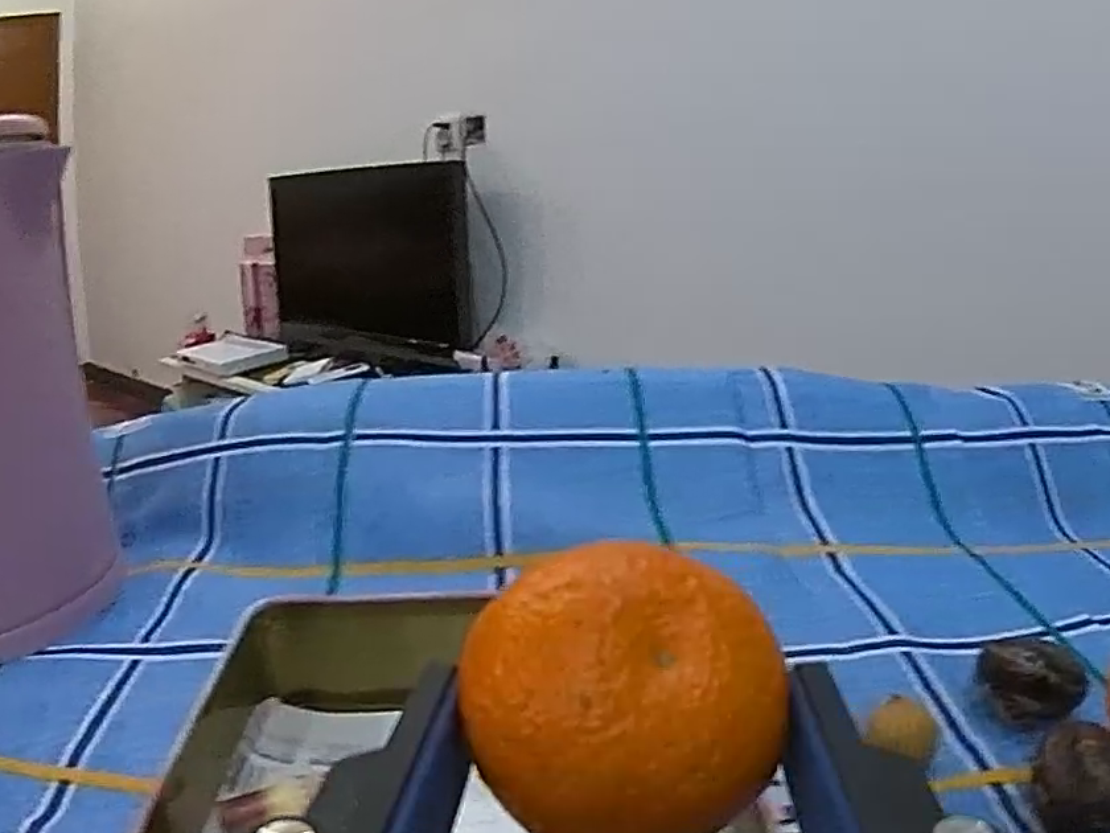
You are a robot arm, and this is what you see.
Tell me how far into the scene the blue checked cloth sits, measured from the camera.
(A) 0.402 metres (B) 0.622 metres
(A)
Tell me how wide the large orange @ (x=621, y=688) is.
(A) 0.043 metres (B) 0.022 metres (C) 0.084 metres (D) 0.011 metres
(A)
